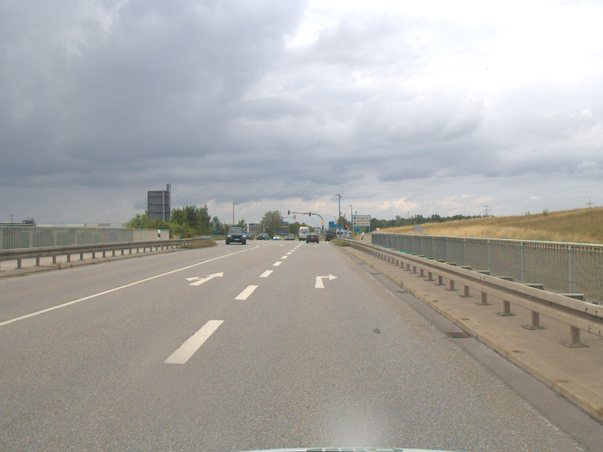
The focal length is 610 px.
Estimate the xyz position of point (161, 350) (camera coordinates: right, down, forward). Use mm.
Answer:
(-1769, 1498, 7773)

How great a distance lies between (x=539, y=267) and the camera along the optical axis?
11088 mm

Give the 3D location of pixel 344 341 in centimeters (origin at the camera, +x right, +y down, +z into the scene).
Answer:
(60, 152, 841)

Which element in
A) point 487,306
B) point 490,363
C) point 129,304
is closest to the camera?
point 490,363

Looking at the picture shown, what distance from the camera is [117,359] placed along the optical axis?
7.21 metres

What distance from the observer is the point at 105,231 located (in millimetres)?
35997

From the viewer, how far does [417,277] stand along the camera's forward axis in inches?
734

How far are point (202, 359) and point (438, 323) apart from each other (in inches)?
175

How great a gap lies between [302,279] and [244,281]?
1.92 meters

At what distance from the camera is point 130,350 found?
25.6 ft

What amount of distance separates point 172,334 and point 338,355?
270 centimetres

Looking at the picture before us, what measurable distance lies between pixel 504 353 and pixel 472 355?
15.4 inches

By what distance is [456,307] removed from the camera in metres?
11.3

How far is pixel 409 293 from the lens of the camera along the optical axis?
14478 millimetres

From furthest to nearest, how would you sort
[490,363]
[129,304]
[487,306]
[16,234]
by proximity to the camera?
[16,234]
[129,304]
[487,306]
[490,363]

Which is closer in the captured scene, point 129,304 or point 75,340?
point 75,340

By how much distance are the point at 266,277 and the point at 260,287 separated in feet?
11.9

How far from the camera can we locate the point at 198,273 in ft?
69.3

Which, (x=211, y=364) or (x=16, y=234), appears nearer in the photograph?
(x=211, y=364)

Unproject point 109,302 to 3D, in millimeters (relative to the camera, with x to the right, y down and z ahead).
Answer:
(-3976, 1511, 12740)

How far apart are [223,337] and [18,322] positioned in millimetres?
3722

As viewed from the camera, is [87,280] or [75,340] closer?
[75,340]

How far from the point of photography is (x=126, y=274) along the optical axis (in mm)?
20880
